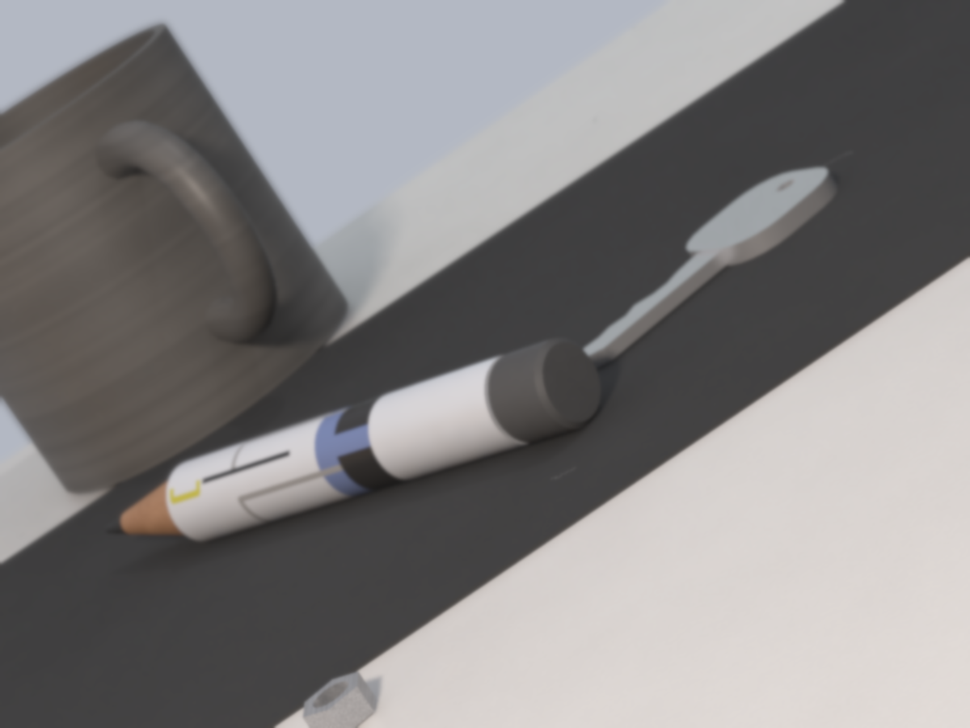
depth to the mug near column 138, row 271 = 62 centimetres
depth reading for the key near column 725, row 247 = 51 centimetres
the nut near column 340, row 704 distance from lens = 41 centimetres
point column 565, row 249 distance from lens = 59 centimetres
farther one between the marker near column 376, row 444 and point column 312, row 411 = Point column 312, row 411
